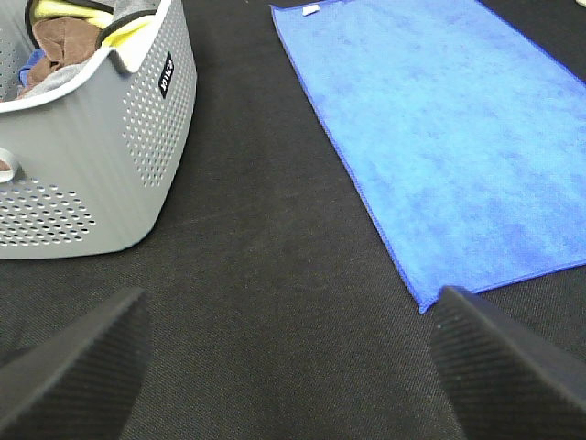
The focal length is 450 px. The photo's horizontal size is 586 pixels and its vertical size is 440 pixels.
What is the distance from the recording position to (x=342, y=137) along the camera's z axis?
552mm

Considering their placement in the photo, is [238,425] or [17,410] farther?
[238,425]

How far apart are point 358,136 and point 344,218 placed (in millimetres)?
130

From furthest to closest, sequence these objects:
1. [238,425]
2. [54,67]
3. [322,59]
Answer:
[322,59] > [54,67] > [238,425]

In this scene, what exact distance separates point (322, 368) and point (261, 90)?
39.5 cm

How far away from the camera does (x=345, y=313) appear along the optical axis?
1.304 ft

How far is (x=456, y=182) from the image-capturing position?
49.0 centimetres

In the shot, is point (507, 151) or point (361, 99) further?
point (361, 99)

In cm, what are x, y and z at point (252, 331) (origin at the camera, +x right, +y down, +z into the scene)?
(-3.4, 11.4, 39.3)

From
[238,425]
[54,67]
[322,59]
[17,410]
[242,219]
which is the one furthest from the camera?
[322,59]

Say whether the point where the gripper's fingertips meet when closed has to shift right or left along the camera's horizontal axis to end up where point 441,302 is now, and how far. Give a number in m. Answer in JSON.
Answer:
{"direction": "right", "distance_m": 0.039}

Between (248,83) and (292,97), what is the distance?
73 millimetres

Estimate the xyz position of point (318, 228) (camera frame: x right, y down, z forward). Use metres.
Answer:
(0.027, 0.029, 0.462)

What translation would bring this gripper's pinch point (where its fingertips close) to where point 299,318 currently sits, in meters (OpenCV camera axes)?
(0.007, 0.072, 0.277)

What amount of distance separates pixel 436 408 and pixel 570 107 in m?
0.42

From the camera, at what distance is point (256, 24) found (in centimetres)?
75.1

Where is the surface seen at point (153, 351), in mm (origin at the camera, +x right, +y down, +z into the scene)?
(-117, 129, 387)

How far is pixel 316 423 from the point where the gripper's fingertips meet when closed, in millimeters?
259

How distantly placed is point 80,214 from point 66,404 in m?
0.36

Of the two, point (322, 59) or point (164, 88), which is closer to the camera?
point (164, 88)

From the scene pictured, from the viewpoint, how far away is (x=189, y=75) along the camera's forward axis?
569mm

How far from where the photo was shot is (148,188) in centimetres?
44.5

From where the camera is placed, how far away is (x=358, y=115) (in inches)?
22.74

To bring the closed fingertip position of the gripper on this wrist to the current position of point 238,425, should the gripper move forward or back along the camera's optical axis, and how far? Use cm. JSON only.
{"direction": "forward", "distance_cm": 22.2}

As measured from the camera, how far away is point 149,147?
1.461 feet

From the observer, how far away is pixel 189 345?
1.275ft

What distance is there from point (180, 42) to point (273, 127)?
148 millimetres
